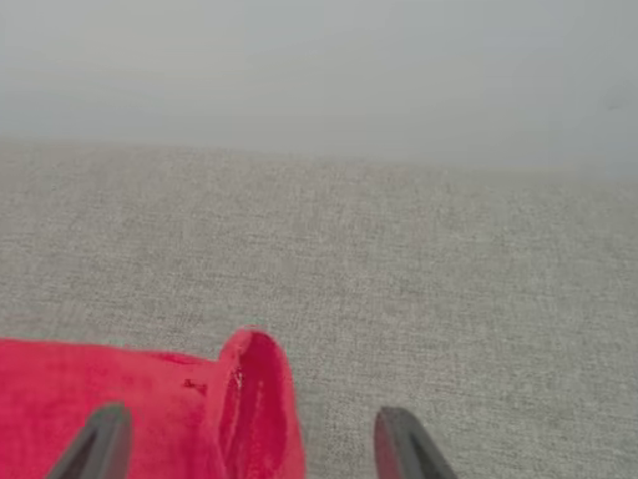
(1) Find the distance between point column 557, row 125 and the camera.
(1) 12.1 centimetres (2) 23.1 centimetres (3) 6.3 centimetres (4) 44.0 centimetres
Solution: (4)
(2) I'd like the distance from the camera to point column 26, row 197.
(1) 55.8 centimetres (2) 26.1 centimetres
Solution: (2)
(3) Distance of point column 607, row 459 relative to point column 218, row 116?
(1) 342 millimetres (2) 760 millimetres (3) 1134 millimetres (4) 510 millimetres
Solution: (1)
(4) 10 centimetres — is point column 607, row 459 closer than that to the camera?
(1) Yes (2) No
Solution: (2)
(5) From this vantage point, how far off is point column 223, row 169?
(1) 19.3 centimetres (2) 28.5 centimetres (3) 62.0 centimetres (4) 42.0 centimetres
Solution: (2)
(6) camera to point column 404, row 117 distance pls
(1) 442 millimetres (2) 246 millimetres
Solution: (1)
